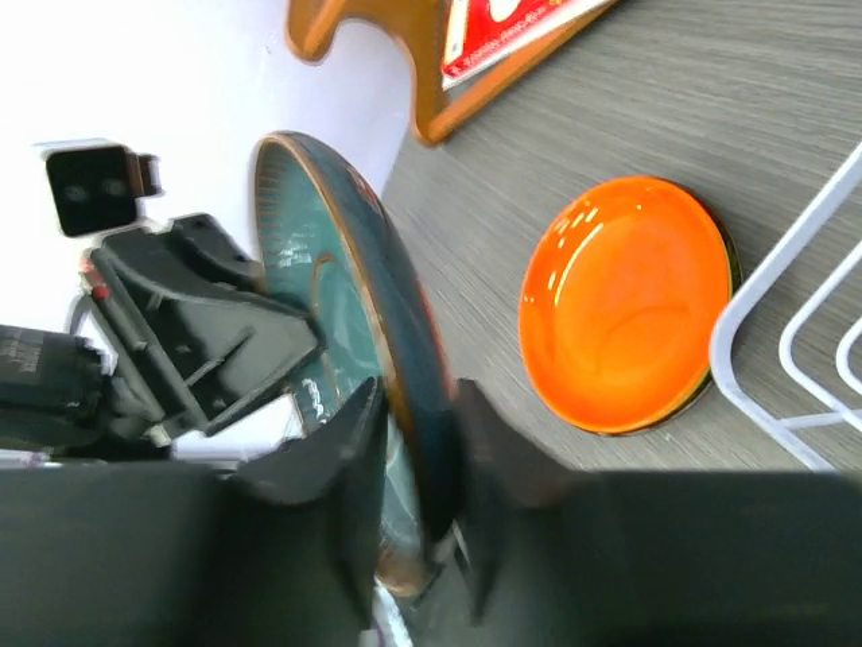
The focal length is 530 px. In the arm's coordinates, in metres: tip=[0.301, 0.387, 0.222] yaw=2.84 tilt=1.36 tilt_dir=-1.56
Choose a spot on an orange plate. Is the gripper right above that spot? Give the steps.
Orange plate: at (626, 290)
Spot straight below the gripper: (767, 435)
Error right in the image: about -0.058 m
Error up in the image: about 0.093 m
Image right, in the arm's axes = (cos(yaw), sin(yaw)) = (cos(2.84), sin(2.84)) = (-0.955, 0.297)
Image up, in the arm's axes = (-sin(yaw), cos(yaw)) = (-0.297, -0.955)
Move = error right * image right + error up * image up = -0.058 * (-0.955, 0.297) + 0.093 * (-0.297, -0.955) = (0.028, -0.106) m
New position = tip + move = (0.301, 0.387) + (0.028, -0.106) = (0.329, 0.281) m
Length of the move = sqrt(0.028^2 + (-0.106)^2) = 0.110 m
Lined up (within 0.02 m)? 0.110 >= 0.02, so no
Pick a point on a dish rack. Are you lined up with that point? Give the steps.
Dish rack: at (725, 380)
Spot straight below the gripper: (767, 435)
Error right in the image: about 0.040 m (measured parallel to the ground, though from here the point appears left of the landing spot)
Error up in the image: about 0.006 m
Image right, in the arm's axes = (cos(yaw), sin(yaw)) = (cos(2.84), sin(2.84)) = (-0.955, 0.297)
Image up, in the arm's axes = (-sin(yaw), cos(yaw)) = (-0.297, -0.955)
Move = error right * image right + error up * image up = 0.040 * (-0.955, 0.297) + 0.006 * (-0.297, -0.955) = (-0.040, 0.006) m
New position = tip + move = (0.301, 0.387) + (-0.040, 0.006) = (0.261, 0.393) m
Length of the move = sqrt((-0.040)^2 + 0.006^2) = 0.040 m
Lined up (within 0.02 m)? 0.040 >= 0.02, so no
